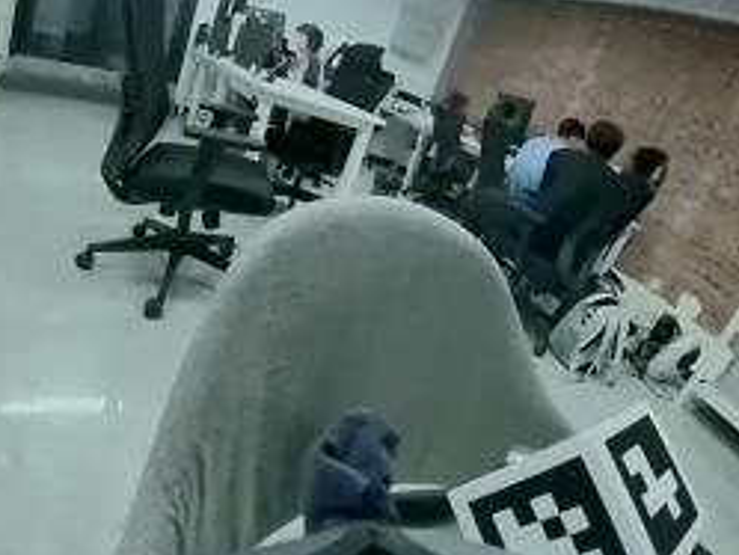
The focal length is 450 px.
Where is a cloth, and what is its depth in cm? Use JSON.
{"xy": [354, 467], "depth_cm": 26.5}
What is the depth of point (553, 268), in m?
2.065
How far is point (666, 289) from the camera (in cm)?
295.0
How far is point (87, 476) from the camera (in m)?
0.832
